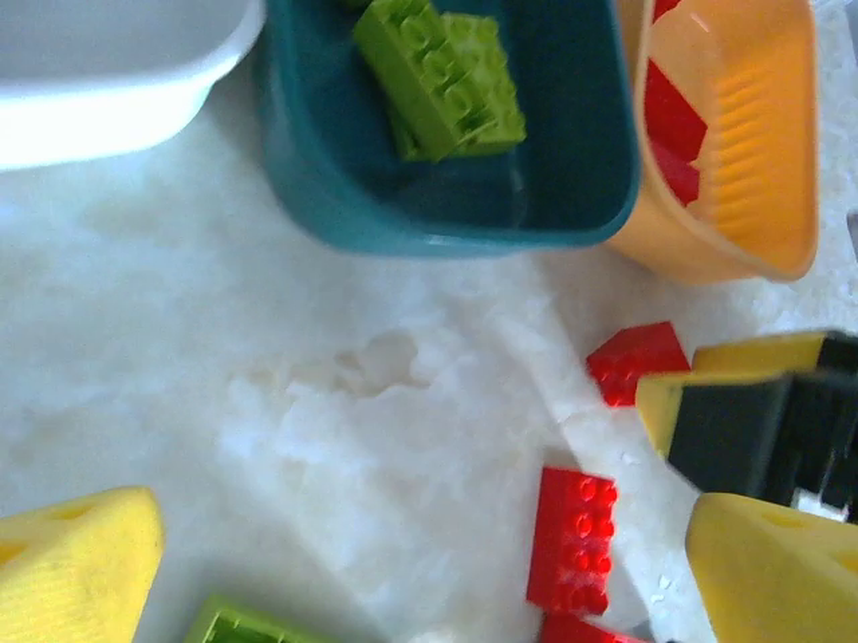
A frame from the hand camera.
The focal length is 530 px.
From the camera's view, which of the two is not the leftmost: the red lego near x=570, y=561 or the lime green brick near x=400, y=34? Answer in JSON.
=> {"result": "the red lego"}
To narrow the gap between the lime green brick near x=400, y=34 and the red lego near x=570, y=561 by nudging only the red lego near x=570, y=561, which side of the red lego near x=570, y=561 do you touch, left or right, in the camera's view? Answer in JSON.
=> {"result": "right"}
